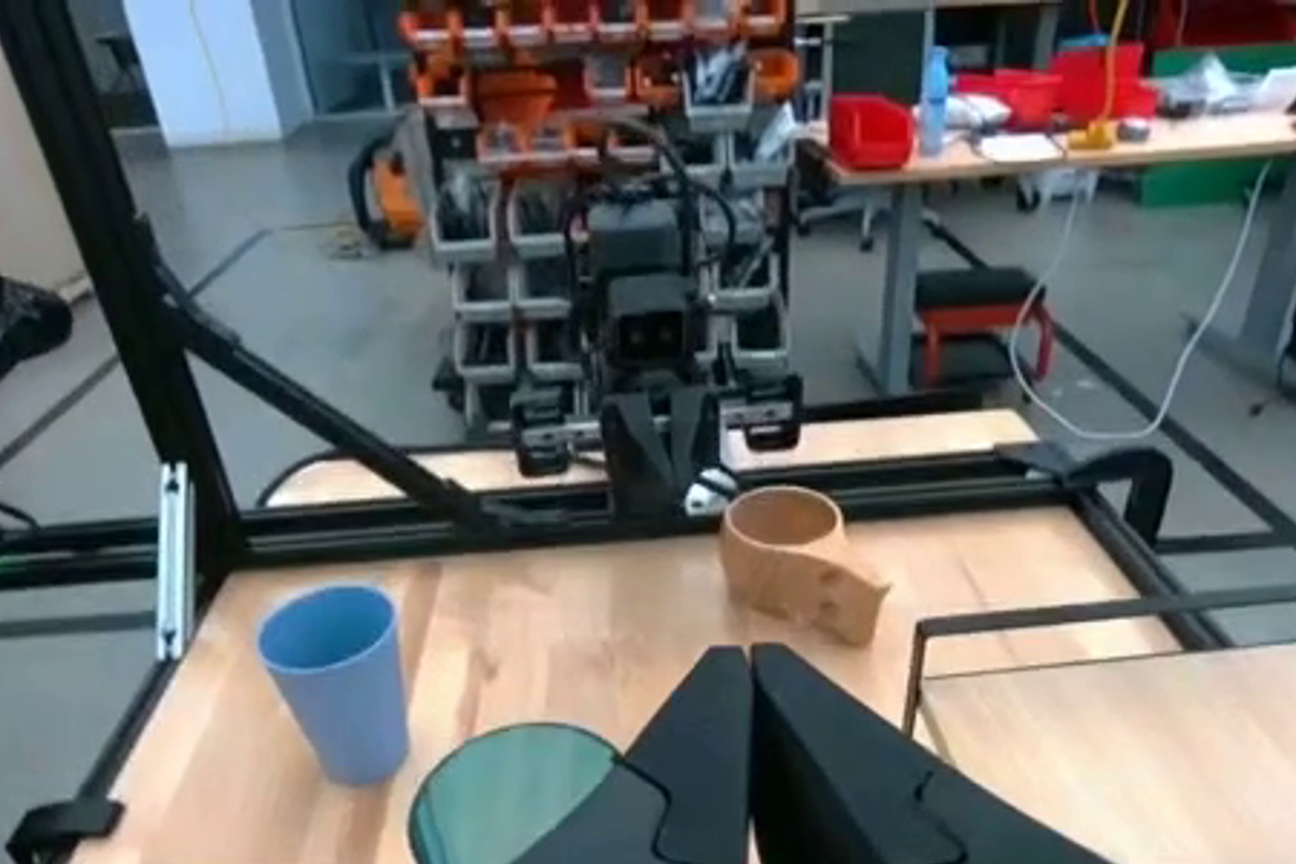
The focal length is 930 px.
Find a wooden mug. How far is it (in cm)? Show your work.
Location: (799, 554)
Opposite edges: (721, 527), (888, 590)
Apparent size = √((888 - 721)² + (590 - 527)²) = 178 px
Actual size ≈ 12.8 cm
Depth = focal length × actual size / apparent size = 930 × 12.8 / 178 = 66.9 cm
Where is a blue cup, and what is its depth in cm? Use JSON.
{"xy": [338, 678], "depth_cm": 51.8}
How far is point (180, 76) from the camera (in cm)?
524.6
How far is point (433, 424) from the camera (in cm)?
285.3
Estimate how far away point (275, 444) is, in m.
2.743
